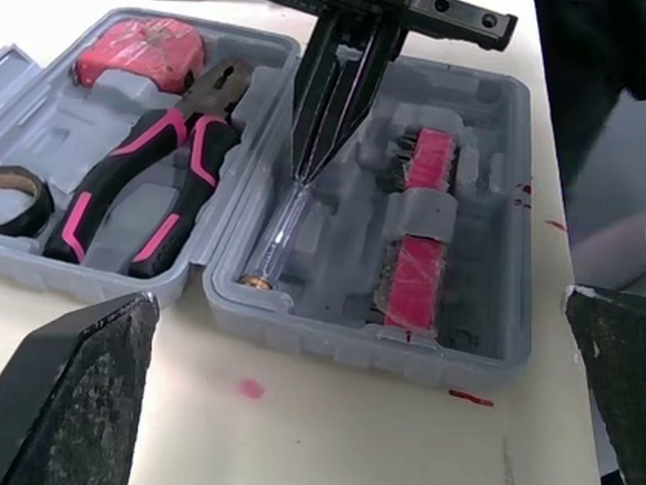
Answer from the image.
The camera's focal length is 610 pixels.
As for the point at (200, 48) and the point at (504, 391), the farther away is the point at (200, 48).
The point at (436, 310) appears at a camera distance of 22 cm.
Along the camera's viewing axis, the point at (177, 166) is 27 cm out.
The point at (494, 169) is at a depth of 29 cm.
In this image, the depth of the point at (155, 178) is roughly 27 cm.
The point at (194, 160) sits 26 cm from the camera.
